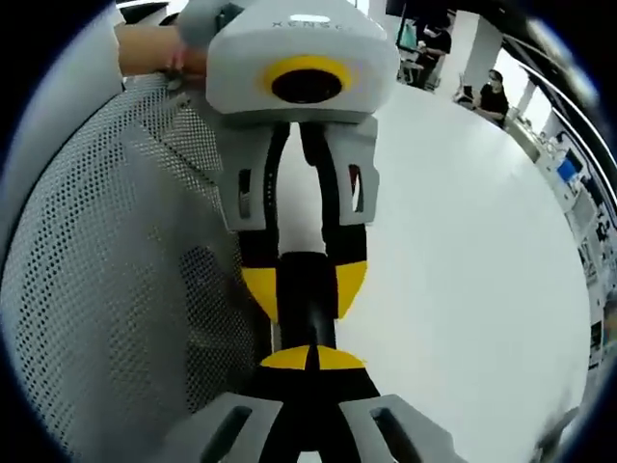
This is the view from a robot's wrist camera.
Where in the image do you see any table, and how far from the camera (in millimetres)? (463,289), 163 millimeters
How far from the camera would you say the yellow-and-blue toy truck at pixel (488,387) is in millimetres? I don't see the yellow-and-blue toy truck anywhere in the frame.
